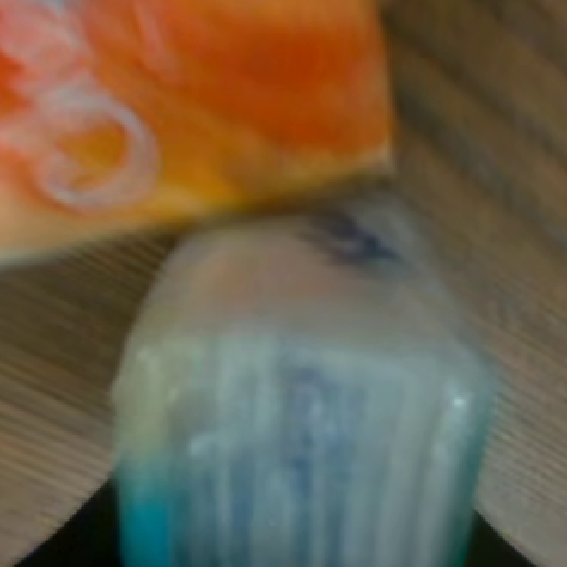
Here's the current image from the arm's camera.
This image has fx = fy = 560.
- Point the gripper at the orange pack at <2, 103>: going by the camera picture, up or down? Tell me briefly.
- The answer is up.
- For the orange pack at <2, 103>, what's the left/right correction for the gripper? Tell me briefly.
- My estimate is 2.8 centimeters to the left.
